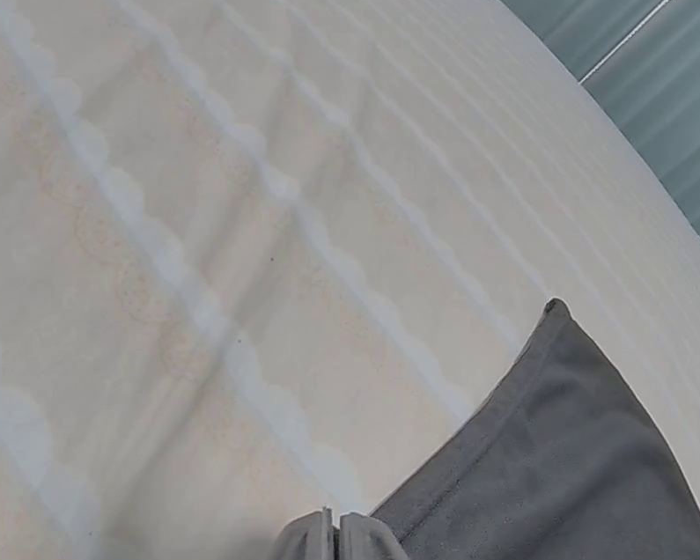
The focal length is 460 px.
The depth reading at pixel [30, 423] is 11 centimeters.
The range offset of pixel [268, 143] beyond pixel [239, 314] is 6 centimeters.
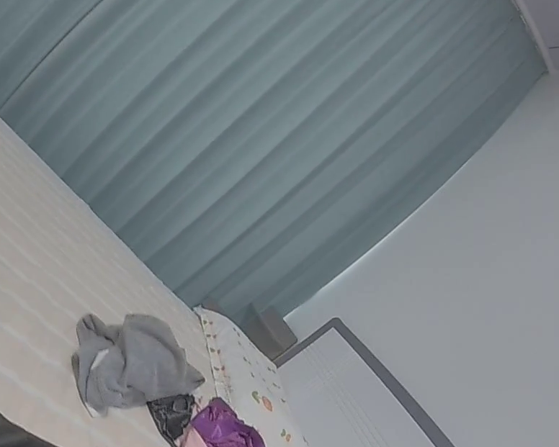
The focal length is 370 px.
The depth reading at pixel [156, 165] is 161 centimeters.
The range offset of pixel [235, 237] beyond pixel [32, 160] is 78 centimeters.
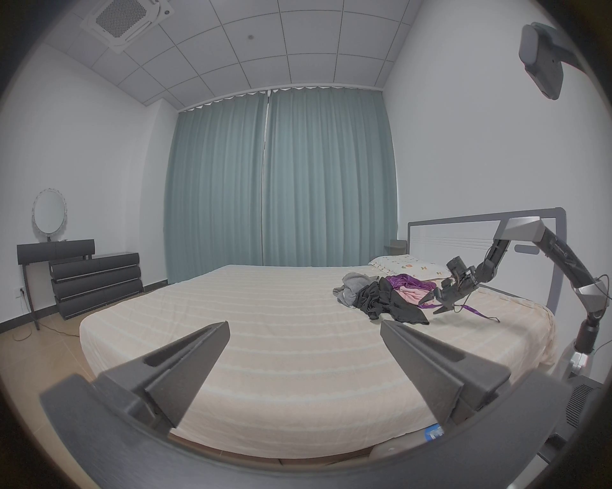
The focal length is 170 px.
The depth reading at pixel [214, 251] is 204 centimeters.
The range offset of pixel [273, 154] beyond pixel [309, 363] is 155 centimeters.
